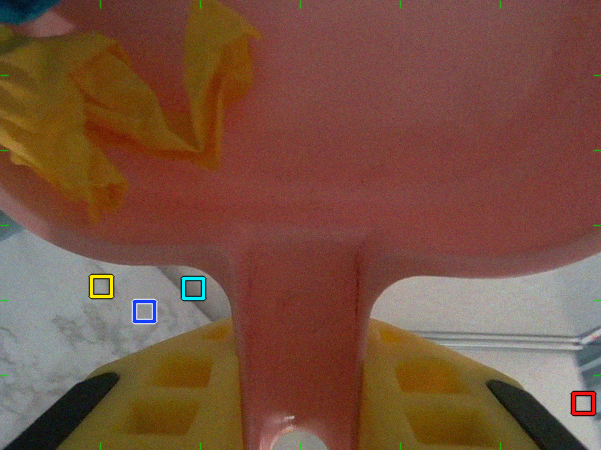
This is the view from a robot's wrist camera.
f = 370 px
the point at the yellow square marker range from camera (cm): 56
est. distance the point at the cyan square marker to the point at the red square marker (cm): 93
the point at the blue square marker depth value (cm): 67
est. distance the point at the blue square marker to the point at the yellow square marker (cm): 13
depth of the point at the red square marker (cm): 83
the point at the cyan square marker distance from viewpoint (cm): 82
